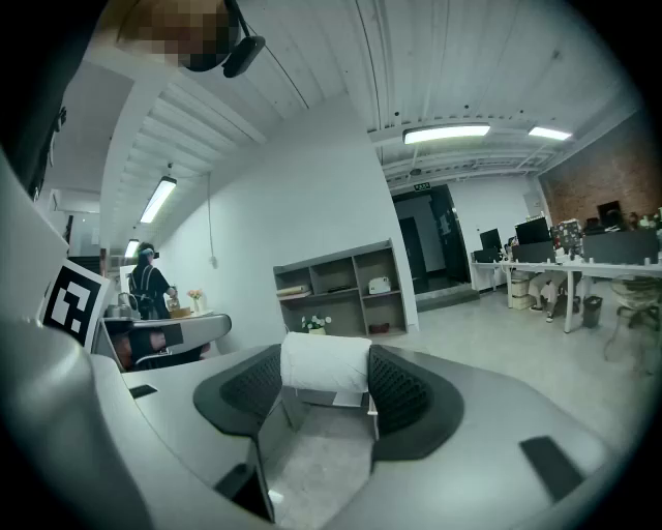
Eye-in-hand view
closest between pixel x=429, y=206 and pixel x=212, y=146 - Pixel x=212, y=146
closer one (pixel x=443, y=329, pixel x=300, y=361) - Pixel x=300, y=361
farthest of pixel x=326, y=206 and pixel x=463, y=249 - Pixel x=463, y=249
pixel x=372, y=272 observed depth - 1.02 m
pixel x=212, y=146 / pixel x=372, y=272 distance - 2.10 m
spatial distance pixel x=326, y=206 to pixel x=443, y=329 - 2.37 m
